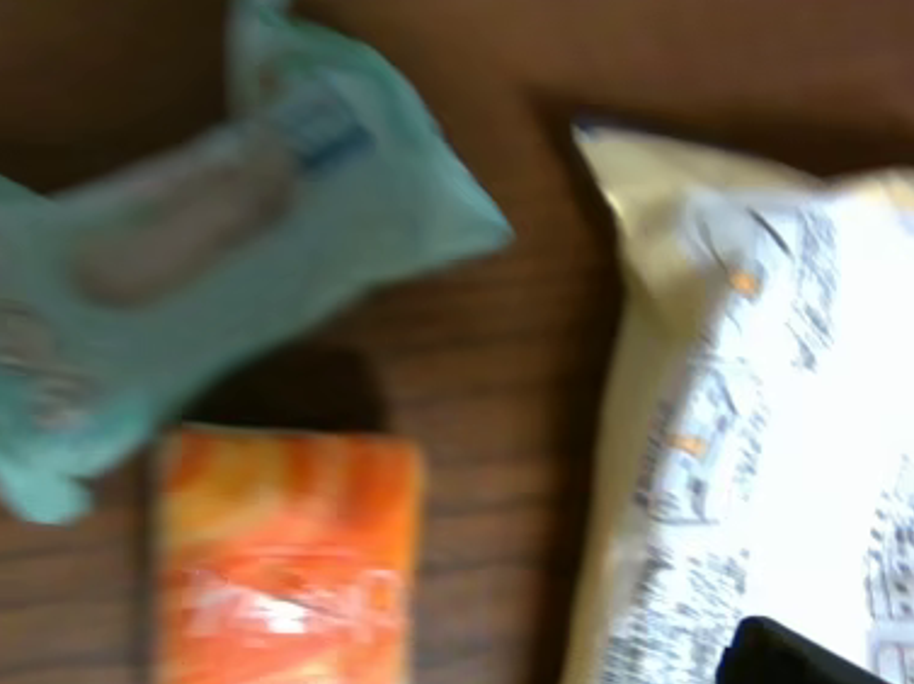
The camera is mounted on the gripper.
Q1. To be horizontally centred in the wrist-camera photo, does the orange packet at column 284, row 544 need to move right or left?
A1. right

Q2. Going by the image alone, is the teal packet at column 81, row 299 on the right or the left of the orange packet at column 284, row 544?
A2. left

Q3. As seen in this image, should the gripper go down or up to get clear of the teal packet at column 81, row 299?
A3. down

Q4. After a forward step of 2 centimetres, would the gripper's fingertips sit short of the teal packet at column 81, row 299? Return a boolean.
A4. true

